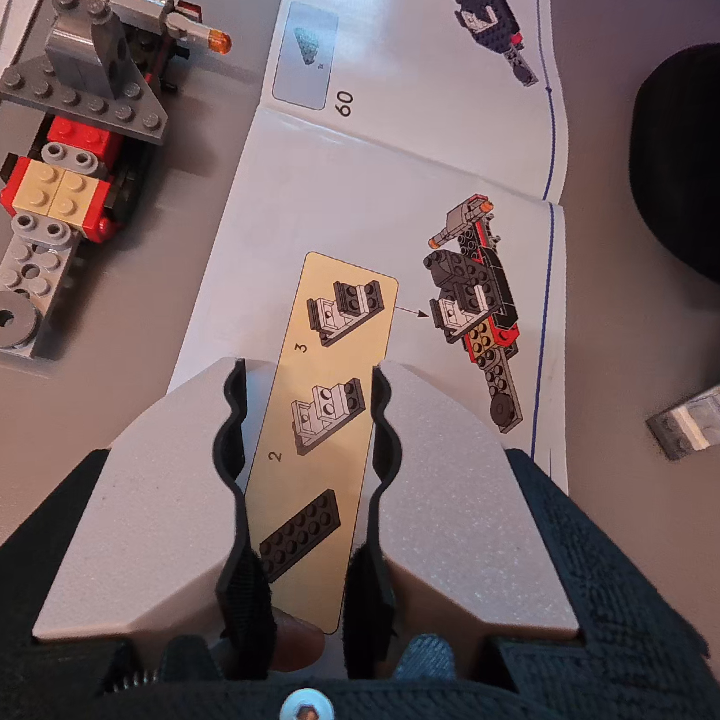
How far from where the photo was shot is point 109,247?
5.71 inches

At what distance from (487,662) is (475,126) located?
0.203 m

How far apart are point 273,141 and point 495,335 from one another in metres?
0.107

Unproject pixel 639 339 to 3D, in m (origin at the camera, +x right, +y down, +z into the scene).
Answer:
(0.106, -0.006, 0.194)

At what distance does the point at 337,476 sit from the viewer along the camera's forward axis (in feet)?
0.457

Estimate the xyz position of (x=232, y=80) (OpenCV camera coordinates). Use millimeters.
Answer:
(-50, -104, 183)

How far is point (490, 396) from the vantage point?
165mm

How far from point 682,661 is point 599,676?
11mm

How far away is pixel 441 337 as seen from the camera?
16.9 cm

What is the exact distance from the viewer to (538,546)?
2.90 inches

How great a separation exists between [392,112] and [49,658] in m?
0.207

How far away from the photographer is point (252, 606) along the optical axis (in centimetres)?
11.8

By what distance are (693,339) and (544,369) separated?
0.072 meters

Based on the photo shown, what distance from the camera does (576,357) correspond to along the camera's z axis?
7.18 inches

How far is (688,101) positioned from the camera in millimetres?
228

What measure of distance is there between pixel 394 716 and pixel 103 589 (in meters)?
0.043

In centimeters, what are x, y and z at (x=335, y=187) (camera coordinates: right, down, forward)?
(-1.1, -6.1, 17.6)

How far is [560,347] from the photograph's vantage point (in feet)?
0.596
